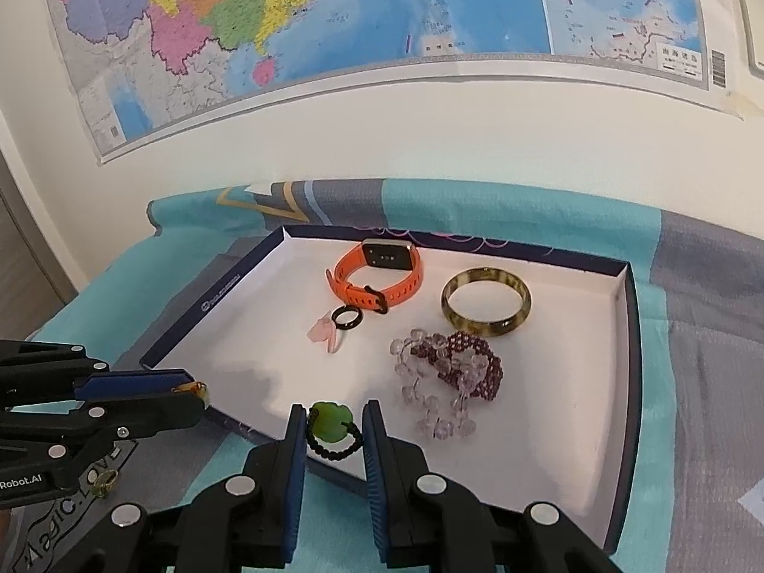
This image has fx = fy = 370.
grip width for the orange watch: 0.069 m
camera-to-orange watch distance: 0.287 m
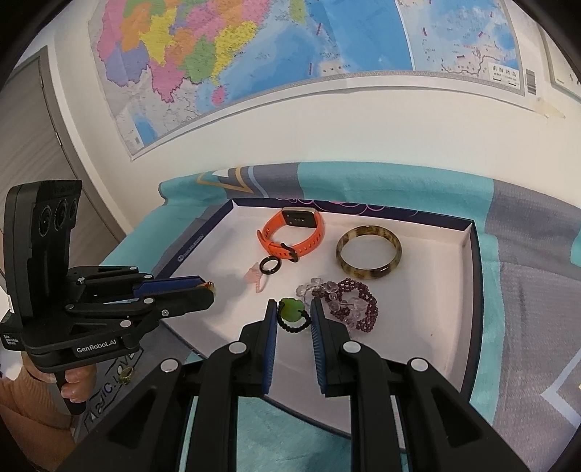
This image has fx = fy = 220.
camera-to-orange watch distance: 0.245 m
